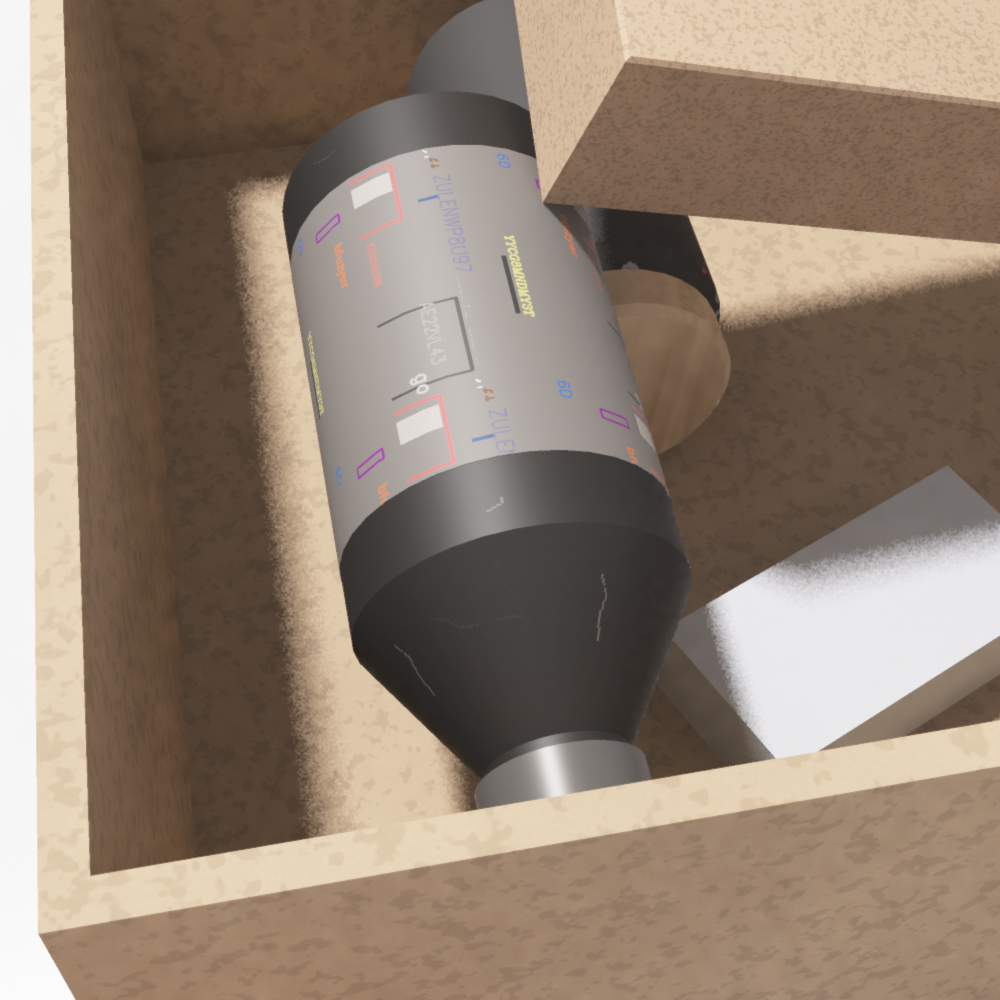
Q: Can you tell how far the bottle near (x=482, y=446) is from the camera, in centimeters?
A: 27.3 centimeters.
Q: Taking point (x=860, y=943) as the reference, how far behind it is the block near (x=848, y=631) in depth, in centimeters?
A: 8.5 centimeters.
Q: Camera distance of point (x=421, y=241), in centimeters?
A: 29.8 centimeters.
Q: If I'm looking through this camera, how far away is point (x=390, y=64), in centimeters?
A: 46.4 centimeters.
